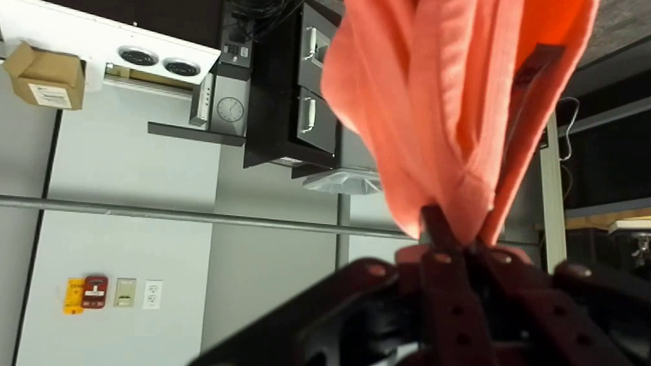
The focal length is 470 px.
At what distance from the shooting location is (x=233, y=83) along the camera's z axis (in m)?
2.32

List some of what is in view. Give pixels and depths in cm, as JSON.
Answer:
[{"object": "paper label", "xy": [49, 96], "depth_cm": 191.5}, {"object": "orange-pink fabric shirt", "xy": [453, 93], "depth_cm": 15.1}]

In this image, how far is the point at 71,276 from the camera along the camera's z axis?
2.19m

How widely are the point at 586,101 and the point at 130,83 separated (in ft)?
7.67

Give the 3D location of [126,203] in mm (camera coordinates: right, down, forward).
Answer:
(-952, 99, 2334)

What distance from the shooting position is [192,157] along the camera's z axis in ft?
8.13

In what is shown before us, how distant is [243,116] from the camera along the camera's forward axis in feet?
7.58

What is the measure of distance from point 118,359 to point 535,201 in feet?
7.89

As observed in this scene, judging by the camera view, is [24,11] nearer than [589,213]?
Yes

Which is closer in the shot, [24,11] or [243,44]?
[24,11]

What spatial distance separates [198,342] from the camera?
2351 millimetres

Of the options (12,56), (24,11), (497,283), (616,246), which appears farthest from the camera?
(616,246)

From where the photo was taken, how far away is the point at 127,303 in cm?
226.0

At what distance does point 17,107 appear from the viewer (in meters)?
2.28

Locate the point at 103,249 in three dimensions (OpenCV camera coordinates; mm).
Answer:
(-1021, 307, 2258)

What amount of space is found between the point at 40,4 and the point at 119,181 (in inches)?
39.42

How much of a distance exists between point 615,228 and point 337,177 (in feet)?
4.73

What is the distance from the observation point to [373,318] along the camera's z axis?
120mm
